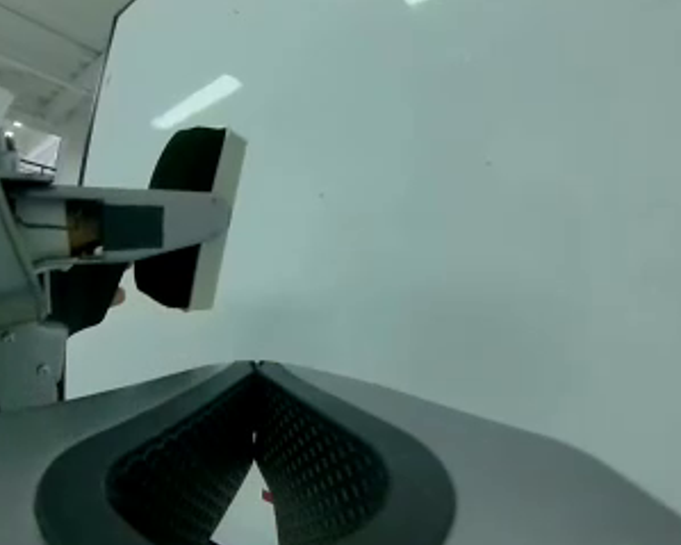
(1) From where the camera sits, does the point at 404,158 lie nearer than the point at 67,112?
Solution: yes
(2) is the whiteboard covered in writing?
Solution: no, it's mostly blank
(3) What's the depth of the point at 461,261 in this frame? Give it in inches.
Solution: 8.4 inches
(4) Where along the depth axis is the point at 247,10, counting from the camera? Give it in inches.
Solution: 11.6 inches
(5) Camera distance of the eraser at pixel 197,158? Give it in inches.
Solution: 7.1 inches
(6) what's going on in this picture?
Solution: a robot arm is holding a black and white eraser near a mostly blank whiteboard, with another gripper's dark textured fingers in the foreground.
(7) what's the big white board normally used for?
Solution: writing and drawing with markers
